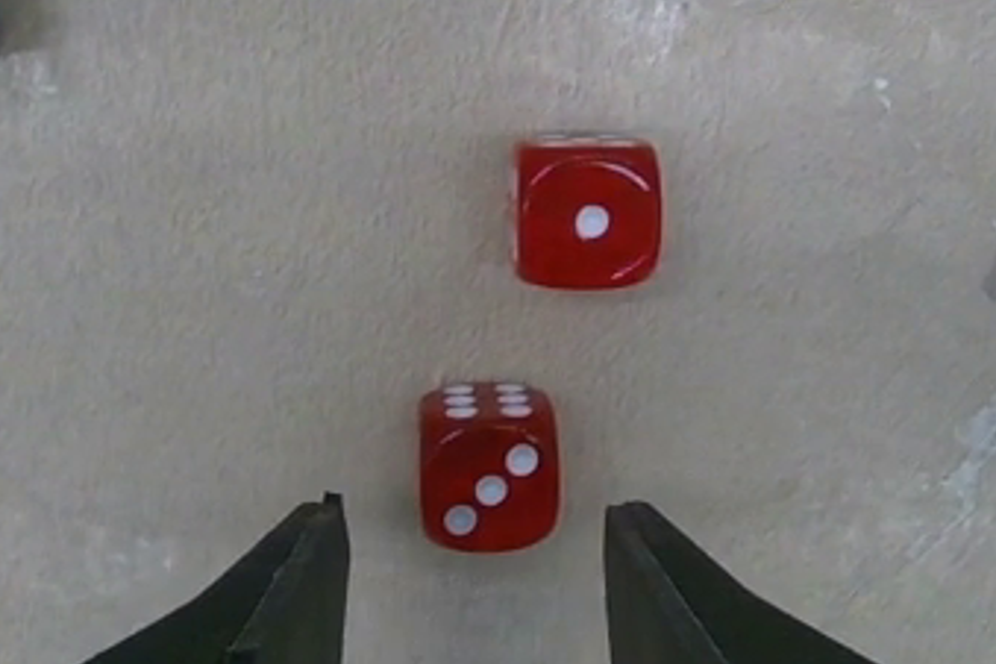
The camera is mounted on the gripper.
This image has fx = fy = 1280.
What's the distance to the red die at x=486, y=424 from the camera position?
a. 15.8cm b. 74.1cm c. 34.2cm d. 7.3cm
a.

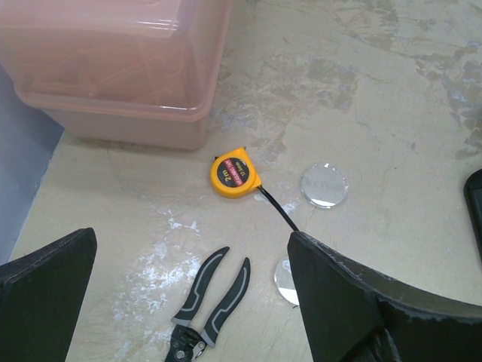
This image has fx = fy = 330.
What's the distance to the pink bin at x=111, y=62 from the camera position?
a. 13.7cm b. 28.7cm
b.

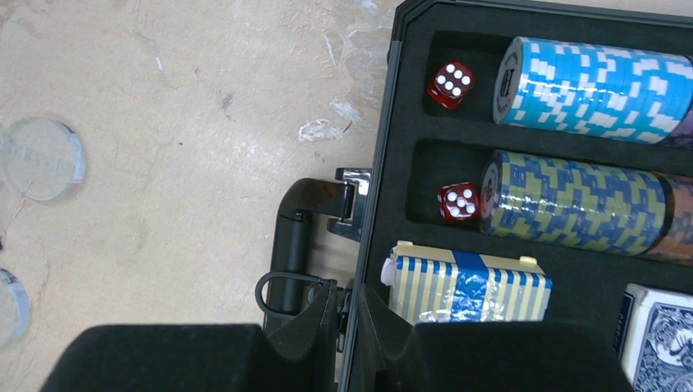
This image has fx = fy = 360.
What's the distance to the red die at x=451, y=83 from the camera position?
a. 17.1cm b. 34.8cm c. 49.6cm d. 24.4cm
a.

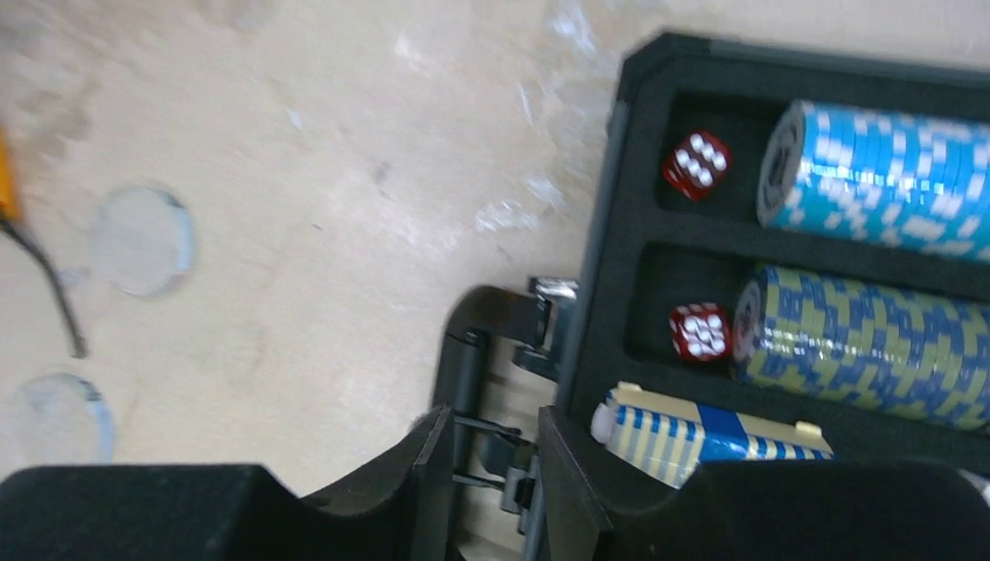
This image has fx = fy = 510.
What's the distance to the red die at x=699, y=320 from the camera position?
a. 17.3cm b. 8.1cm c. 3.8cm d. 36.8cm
a.

